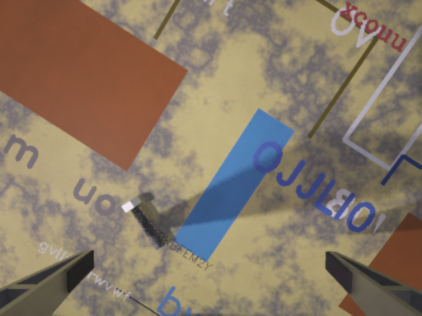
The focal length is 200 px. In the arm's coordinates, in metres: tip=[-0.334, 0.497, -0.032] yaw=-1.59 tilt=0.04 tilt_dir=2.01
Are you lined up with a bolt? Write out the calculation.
Bolt: pixel (143, 222)
Spot straight below the gripper: (211, 233)
Offset right in the image ≈ -0.037 m
Offset up in the image ≈ 0.008 m
Image right, in the arm's axes = (cos(yaw), sin(yaw)) = (cos(-1.59), sin(-1.59)) = (-0.019, -1.000)
Image up, in the arm's axes = (-sin(yaw), cos(yaw)) = (1.000, -0.019)
Move = offset right × image right + offset up × image up = -0.037 × (-0.019, -1.000) + 0.008 × (1.000, -0.019) = (0.009, 0.037) m
Target = tip + move = (-0.334, 0.497) + (0.009, 0.037) = (-0.325, 0.534) m
Distance to move = √(0.009² + 0.037²) = 0.038 m
Lined up (within 0.02 m)? 0.038 ≥ 0.02, so no
